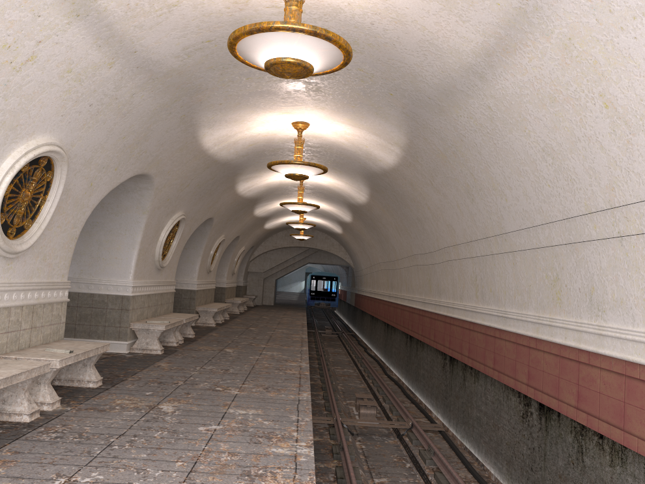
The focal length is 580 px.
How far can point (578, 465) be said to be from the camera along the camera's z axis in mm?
5521

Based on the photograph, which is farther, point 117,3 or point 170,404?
point 170,404

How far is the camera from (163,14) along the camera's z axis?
516cm

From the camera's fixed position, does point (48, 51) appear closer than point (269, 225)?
Yes

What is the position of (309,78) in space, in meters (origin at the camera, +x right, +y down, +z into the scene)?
(-0.16, -2.09, 7.39)

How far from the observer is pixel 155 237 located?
10.8 metres

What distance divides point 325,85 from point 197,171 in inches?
147

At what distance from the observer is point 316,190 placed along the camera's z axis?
16.3 m

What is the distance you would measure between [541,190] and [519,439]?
3.16 meters

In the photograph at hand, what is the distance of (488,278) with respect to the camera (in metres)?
8.14

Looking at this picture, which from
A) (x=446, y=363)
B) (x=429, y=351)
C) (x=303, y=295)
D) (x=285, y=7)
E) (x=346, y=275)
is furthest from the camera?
(x=303, y=295)

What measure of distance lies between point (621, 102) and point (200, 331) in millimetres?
12084

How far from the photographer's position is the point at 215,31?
580 centimetres

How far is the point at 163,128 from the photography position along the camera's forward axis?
7.66 meters

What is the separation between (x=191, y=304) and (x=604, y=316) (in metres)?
12.5

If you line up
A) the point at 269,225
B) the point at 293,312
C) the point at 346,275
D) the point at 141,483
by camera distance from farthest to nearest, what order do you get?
the point at 346,275, the point at 293,312, the point at 269,225, the point at 141,483

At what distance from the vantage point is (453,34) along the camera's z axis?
5081 mm

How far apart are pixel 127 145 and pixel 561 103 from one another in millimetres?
5091

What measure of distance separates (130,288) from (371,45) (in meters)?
6.16

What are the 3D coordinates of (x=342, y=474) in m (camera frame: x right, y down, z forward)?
(0.25, 2.90, 7.22)

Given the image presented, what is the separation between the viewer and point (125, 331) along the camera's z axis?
9884 millimetres

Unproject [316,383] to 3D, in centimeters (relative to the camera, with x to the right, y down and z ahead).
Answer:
(-13, 341, 1393)
